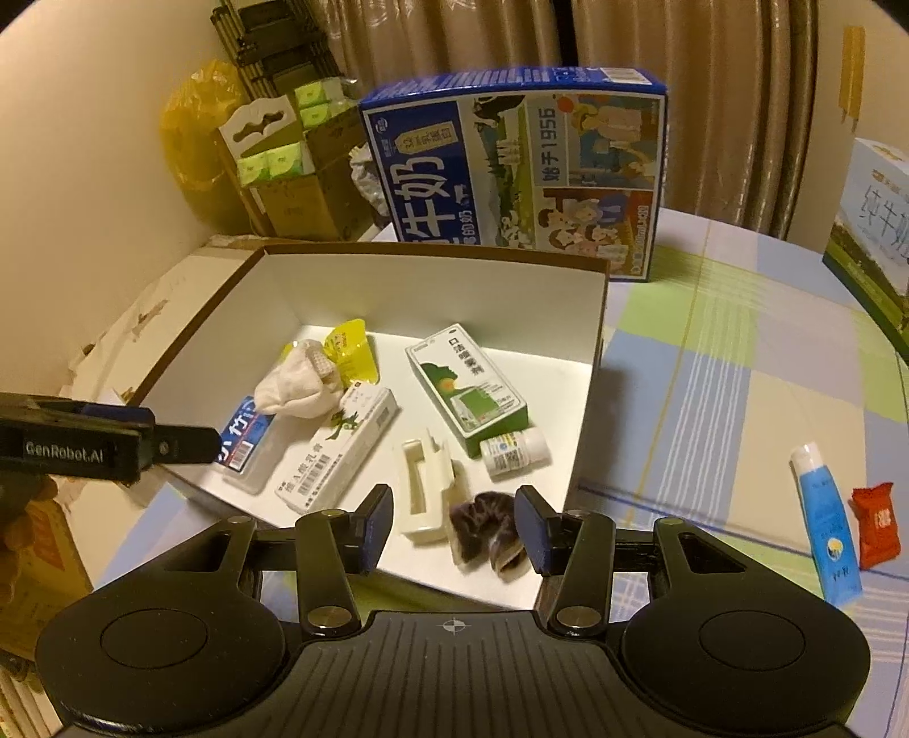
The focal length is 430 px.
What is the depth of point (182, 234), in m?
1.36
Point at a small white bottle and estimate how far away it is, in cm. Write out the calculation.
Pixel: (509, 452)
Opposite edges: (483, 460), (545, 440)
Span in pixels = √((545 - 483)² + (460 - 440)²) = 65 px
True span ≈ 4.9 cm
Depth = focal length · true span / span in pixels = 430 · 4.9 / 65 = 32.4 cm
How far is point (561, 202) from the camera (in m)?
0.38
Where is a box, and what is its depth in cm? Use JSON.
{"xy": [522, 157], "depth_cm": 35.0}
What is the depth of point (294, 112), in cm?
124.0
